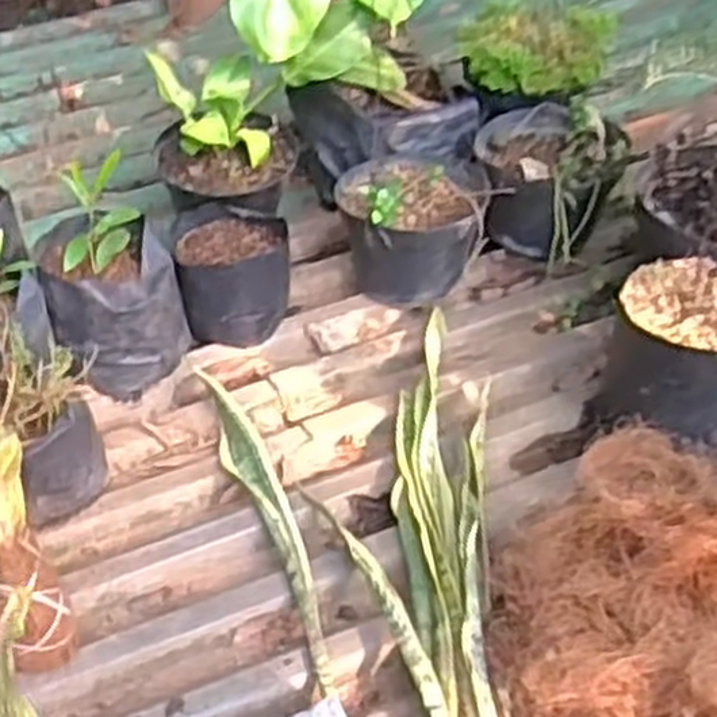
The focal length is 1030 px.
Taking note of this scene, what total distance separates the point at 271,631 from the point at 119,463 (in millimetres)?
259

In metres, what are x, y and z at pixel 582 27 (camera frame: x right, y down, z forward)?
(0.272, -0.415, 1.394)

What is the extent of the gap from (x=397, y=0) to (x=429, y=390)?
1.349 feet

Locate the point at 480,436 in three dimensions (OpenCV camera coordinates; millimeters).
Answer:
(117, 79, 1061)

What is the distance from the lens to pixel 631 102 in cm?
156.8

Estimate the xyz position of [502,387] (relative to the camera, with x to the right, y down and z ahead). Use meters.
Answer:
(0.145, 0.032, 1.126)

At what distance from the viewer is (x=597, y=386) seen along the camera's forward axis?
1.127 m

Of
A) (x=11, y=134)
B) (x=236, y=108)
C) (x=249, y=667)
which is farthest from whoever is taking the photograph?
(x=11, y=134)

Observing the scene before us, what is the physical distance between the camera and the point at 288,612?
0.937 meters

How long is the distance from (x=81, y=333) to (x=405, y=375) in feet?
1.168

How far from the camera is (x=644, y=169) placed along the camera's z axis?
48.07 inches

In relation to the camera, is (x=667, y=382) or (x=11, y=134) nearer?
(x=667, y=382)

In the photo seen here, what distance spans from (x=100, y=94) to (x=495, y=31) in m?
0.621

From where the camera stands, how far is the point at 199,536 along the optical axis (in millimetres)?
954

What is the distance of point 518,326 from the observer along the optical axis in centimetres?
123.5

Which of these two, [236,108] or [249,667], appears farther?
[236,108]

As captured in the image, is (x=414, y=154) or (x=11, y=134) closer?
(x=414, y=154)

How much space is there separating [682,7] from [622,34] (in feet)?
0.378

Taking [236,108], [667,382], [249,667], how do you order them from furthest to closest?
[236,108], [667,382], [249,667]

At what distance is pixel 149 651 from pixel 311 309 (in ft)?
1.607

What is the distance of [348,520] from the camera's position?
39.01 inches

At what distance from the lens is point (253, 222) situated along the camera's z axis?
3.828 feet

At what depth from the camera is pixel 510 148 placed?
4.220ft
